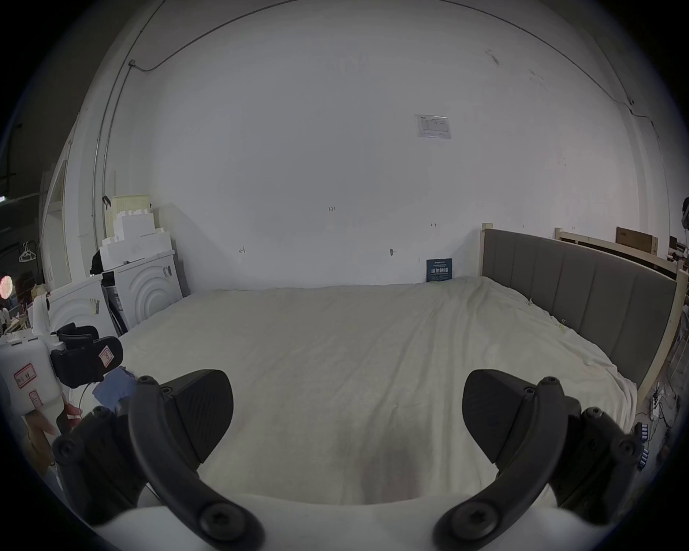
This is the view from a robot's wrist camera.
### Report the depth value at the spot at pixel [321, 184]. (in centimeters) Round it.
115 cm

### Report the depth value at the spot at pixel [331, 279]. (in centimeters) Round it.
130 cm

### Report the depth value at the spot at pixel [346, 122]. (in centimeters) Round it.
104 cm

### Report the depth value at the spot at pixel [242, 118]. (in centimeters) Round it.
105 cm

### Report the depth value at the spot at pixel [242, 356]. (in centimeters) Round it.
58 cm

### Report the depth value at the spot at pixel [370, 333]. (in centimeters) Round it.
67 cm

